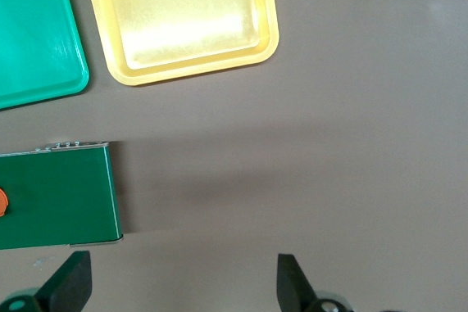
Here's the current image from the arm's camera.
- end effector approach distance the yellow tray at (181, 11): 35.2 cm.
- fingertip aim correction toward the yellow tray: 2.6 cm left, 22.8 cm up.
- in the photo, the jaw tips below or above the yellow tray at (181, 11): Below.
